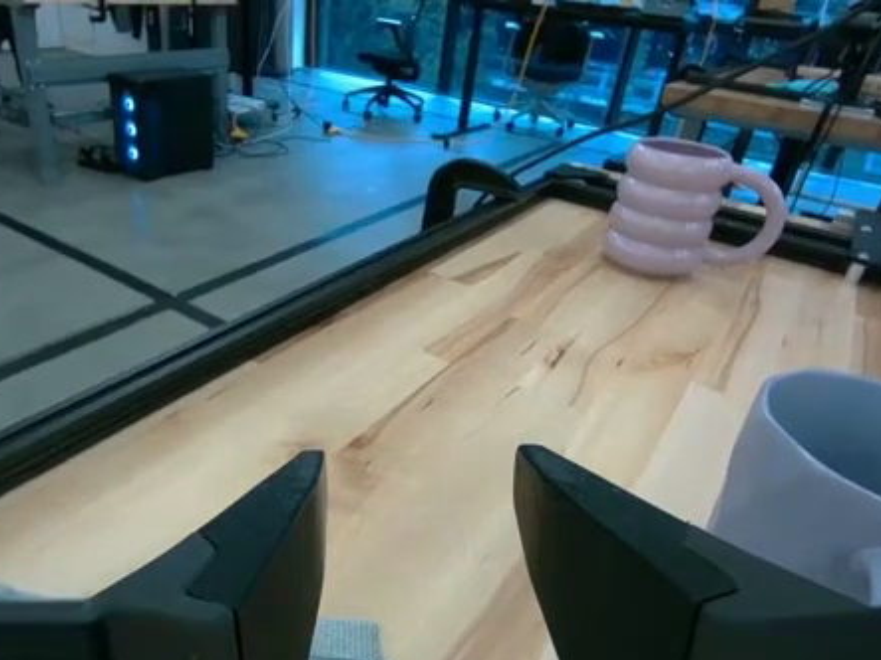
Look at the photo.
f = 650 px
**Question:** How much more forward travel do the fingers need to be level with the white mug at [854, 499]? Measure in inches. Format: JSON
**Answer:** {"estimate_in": 2.6}

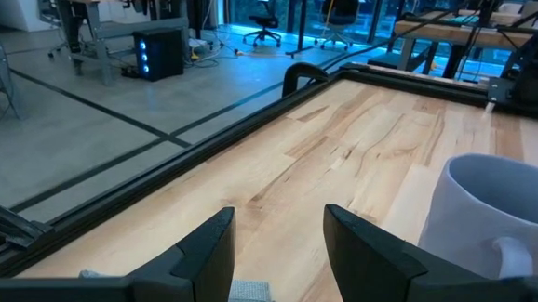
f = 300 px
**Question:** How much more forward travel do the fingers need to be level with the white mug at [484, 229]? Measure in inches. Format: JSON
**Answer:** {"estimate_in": 2.7}

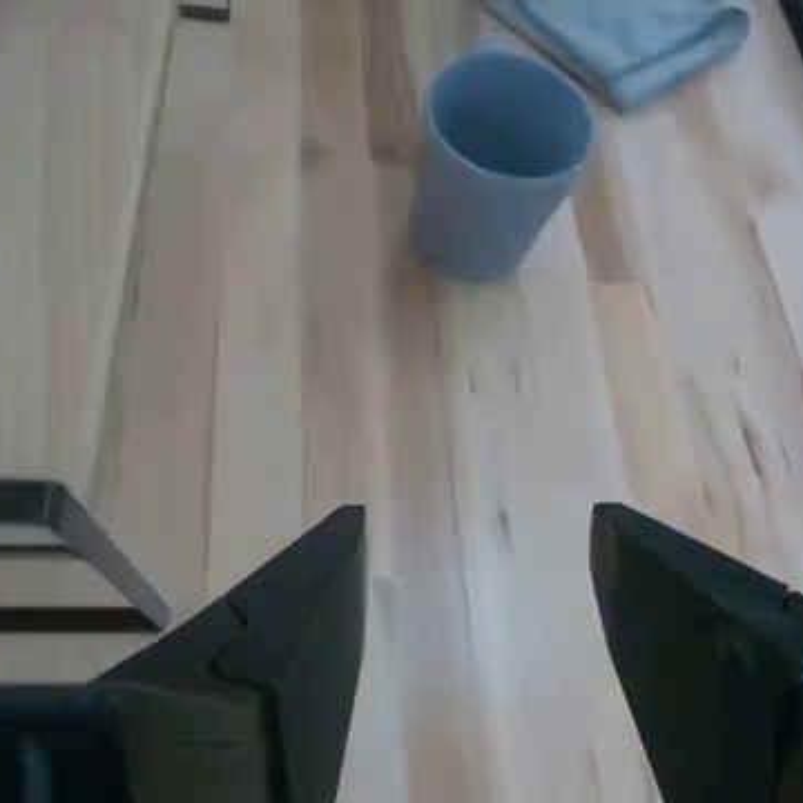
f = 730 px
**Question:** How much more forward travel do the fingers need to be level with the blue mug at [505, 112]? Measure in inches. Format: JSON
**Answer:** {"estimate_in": 13.2}

